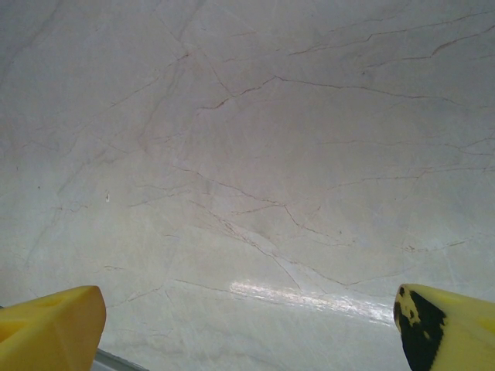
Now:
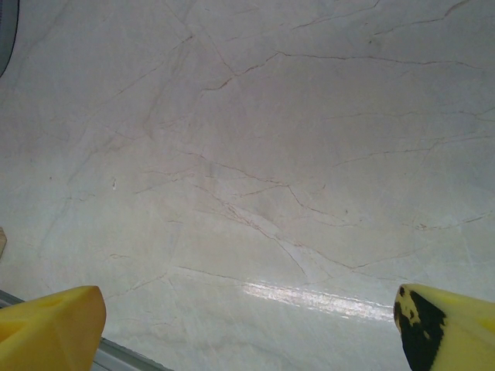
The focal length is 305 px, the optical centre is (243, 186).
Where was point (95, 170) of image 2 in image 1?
[87, 181]
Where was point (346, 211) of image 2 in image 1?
[340, 232]
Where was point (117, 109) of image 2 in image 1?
[110, 121]
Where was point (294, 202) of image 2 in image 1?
[290, 222]
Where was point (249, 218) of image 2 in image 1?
[246, 235]
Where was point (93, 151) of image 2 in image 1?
[85, 162]
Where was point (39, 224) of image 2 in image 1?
[27, 233]
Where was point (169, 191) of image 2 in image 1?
[165, 206]
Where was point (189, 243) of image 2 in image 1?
[186, 257]
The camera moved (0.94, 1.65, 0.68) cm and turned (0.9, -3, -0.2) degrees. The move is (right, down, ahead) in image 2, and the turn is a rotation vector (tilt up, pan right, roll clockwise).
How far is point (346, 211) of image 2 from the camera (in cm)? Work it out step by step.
Match in image 1: (340, 232)
Lens distortion: small
Corrected for the turn = (340, 232) rotated by (-0.9, 3, 0.2) degrees = (358, 238)
Parallax in y = 238 − 211 = 27 px
Pixels from centre = 238 − 186 = 52 px
Depth = (focal length × move down − pixels from centre × move ahead) ÷ parallax = (305 × 1.65 − 52 × 0.68) ÷ 27 = (503.25 − 35.36) ÷ 27 = 467.89 ÷ 27 = 17.3 cm
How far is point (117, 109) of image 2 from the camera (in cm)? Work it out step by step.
Match in image 1: (110, 121)
Lens distortion: small
Corrected for the turn = (110, 121) rotated by (-0.9, 3, 0.2) degrees = (129, 127)
Parallax in y = 127 − 109 = 18 px
Pixels from centre = 127 − 186 = -59 px
Depth = (focal length × move down − pixels from centre × move ahead) ÷ parallax = (305 × 1.65 − (-59) × 0.68) ÷ 18 = (503.25 − (-40.12)) ÷ 18 = 543.37 ÷ 18 = 30.2 cm
